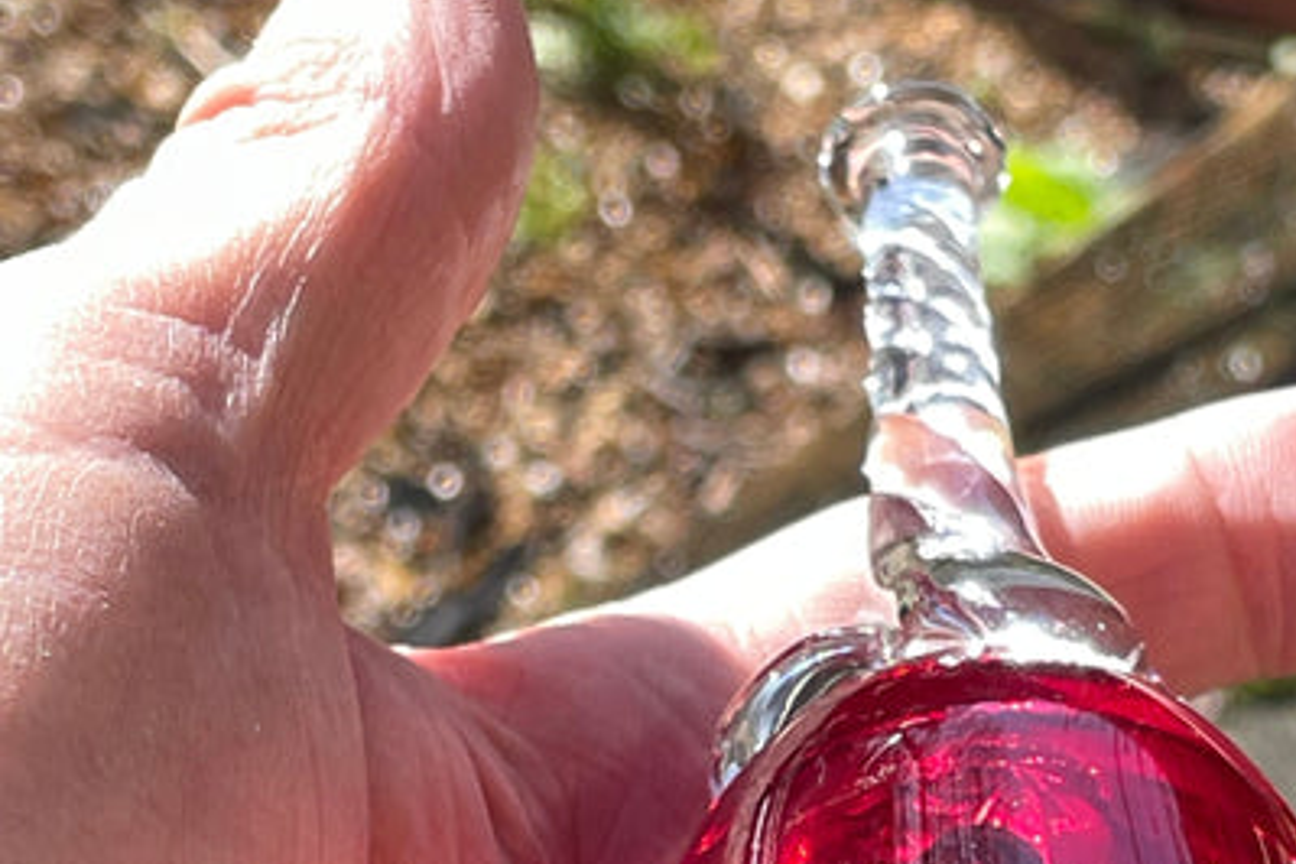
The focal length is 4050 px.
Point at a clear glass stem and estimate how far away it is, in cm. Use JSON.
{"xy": [946, 388], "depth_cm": 31.7}
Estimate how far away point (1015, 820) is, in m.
0.263
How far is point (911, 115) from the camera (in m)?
0.329
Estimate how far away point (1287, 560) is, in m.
0.376
